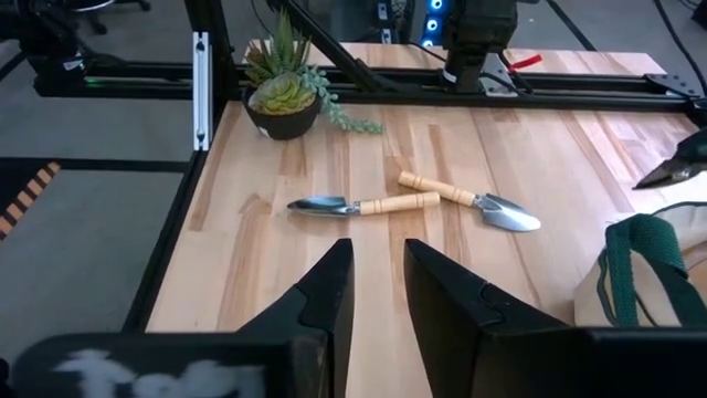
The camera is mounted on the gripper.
The trowel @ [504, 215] would vanish from the frame earliest under a pan in which direction, right or left?
Answer: left
Imagine wiping the image blank with a sideways stroke beginning at the left border. Does the trowel vanish ahead of the centre point?
Answer: no
